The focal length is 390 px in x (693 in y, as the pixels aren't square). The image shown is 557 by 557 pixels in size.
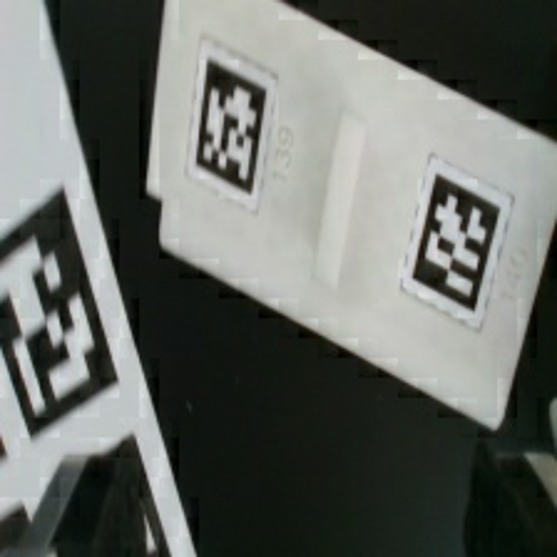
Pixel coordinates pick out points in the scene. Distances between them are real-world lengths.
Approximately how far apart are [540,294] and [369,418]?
0.063m

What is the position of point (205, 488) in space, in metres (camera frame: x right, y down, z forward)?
(-0.032, 0.051, 0.165)

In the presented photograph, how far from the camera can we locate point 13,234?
0.160 meters

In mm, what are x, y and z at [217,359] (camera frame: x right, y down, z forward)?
(-26, 19, 155)

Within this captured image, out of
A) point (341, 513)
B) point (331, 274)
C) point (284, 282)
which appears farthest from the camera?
point (341, 513)

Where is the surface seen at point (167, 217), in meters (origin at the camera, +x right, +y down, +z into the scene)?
(-0.040, -0.011, 0.136)

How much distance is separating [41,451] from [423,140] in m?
0.173

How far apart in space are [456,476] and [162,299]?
4.64 inches

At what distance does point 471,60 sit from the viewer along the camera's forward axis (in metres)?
0.125

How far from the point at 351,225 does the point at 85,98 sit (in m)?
0.101

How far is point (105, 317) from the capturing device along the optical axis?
0.523ft

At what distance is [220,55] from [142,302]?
65 mm

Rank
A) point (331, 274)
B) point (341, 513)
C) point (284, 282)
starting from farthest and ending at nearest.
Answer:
point (341, 513) > point (284, 282) > point (331, 274)

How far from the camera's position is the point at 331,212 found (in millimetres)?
109

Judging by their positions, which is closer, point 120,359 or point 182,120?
point 182,120

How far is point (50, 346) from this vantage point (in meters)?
0.165

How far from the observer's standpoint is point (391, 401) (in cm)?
14.6

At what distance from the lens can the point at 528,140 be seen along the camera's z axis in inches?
4.53

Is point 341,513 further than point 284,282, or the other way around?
point 341,513

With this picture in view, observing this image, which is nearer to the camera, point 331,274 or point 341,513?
point 331,274

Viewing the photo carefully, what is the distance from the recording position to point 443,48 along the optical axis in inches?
4.96

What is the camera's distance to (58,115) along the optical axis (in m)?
0.149

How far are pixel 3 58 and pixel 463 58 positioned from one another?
16.6cm
